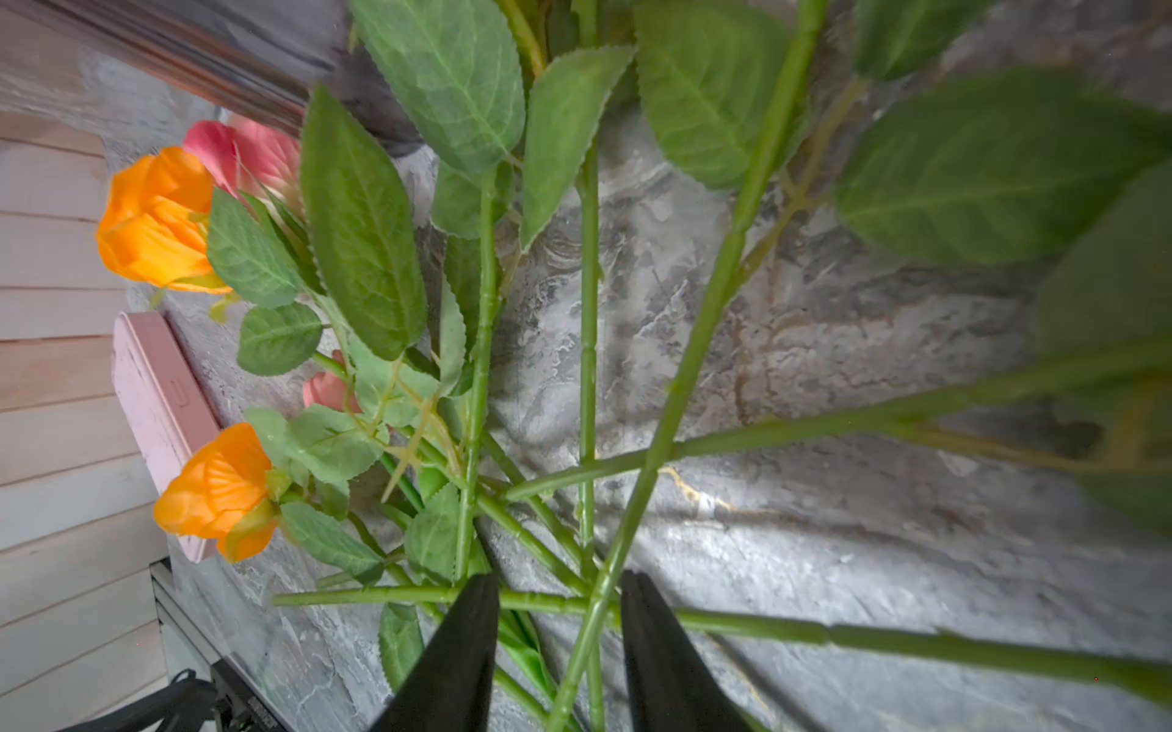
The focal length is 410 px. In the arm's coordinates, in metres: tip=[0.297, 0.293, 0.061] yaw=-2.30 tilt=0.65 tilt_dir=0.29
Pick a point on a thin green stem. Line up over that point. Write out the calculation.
Thin green stem: at (791, 80)
Spot straight below the gripper: (605, 549)
Offset right in the image ≈ 0.036 m
Offset up in the image ≈ 0.105 m
Image right, in the arm's axes = (cos(yaw), sin(yaw)) = (cos(-2.30), sin(-2.30)) = (-0.666, -0.746)
Image up, in the arm's axes = (-sin(yaw), cos(yaw)) = (0.746, -0.666)
Move = offset right × image right + offset up × image up = 0.036 × (-0.666, -0.746) + 0.105 × (0.746, -0.666) = (0.054, -0.097) m
Target = tip + move = (0.297, 0.293) + (0.054, -0.097) = (0.351, 0.196) m
Length of the move = √(0.054² + (-0.097)²) = 0.111 m
Already lined up (within 0.02 m)? 0.111 ≥ 0.02, so no
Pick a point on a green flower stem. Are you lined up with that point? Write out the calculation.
Green flower stem: at (913, 407)
Spot straight below the gripper: (605, 549)
Offset right in the image ≈ 0.064 m
Offset up in the image ≈ 0.041 m
Image right, in the arm's axes = (cos(yaw), sin(yaw)) = (cos(-2.30), sin(-2.30)) = (-0.666, -0.746)
Image up, in the arm's axes = (-sin(yaw), cos(yaw)) = (0.746, -0.666)
Move = offset right × image right + offset up × image up = 0.064 × (-0.666, -0.746) + 0.041 × (0.746, -0.666) = (-0.012, -0.075) m
Target = tip + move = (0.297, 0.293) + (-0.012, -0.075) = (0.285, 0.218) m
Length of the move = √((-0.012)² + (-0.075)²) = 0.076 m
Lined up (within 0.02 m)? 0.076 ≥ 0.02, so no
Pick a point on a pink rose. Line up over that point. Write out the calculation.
Pink rose: at (250, 156)
Spot straight below the gripper: (605, 549)
Offset right in the image ≈ -0.149 m
Offset up in the image ≈ 0.115 m
Image right, in the arm's axes = (cos(yaw), sin(yaw)) = (cos(-2.30), sin(-2.30)) = (-0.666, -0.746)
Image up, in the arm's axes = (-sin(yaw), cos(yaw)) = (0.746, -0.666)
Move = offset right × image right + offset up × image up = -0.149 × (-0.666, -0.746) + 0.115 × (0.746, -0.666) = (0.185, 0.035) m
Target = tip + move = (0.297, 0.293) + (0.185, 0.035) = (0.482, 0.328) m
Length of the move = √(0.185² + 0.035²) = 0.188 m
Already lined up (within 0.02 m)? 0.188 ≥ 0.02, so no
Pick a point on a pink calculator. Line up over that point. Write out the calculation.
Pink calculator: at (160, 398)
Spot straight below the gripper: (605, 549)
Offset right in the image ≈ -0.386 m
Offset up in the image ≈ -0.009 m (measured in the arm's xy plane; from this camera angle, the point appears above the landing spot)
Image right, in the arm's axes = (cos(yaw), sin(yaw)) = (cos(-2.30), sin(-2.30)) = (-0.666, -0.746)
Image up, in the arm's axes = (-sin(yaw), cos(yaw)) = (0.746, -0.666)
Move = offset right × image right + offset up × image up = -0.386 × (-0.666, -0.746) + (-0.009) × (0.746, -0.666) = (0.250, 0.294) m
Target = tip + move = (0.297, 0.293) + (0.250, 0.294) = (0.547, 0.587) m
Length of the move = √(0.250² + 0.294²) = 0.386 m
Already lined up (within 0.02 m)? 0.386 ≥ 0.02, so no
